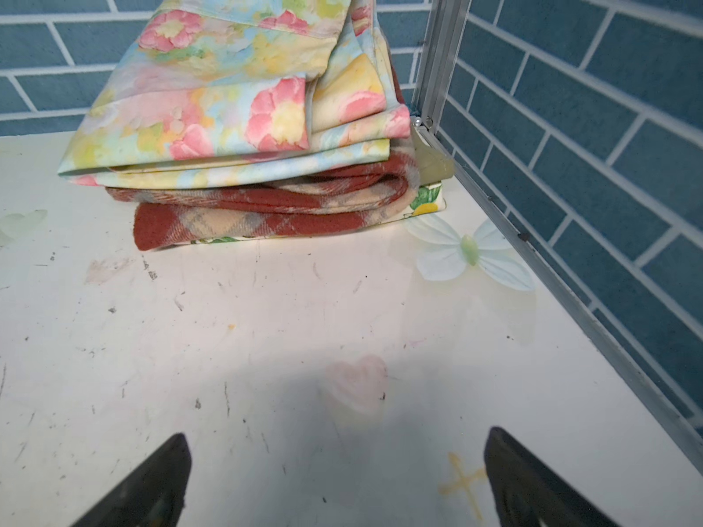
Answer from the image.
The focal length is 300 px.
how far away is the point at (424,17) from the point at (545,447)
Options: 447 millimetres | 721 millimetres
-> 447 millimetres
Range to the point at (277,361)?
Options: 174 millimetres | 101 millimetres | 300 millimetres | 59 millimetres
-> 174 millimetres
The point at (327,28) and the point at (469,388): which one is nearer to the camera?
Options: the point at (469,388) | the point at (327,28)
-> the point at (469,388)
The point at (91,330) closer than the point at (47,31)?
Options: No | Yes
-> Yes
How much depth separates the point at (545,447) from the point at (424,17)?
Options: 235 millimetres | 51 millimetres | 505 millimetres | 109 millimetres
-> 235 millimetres
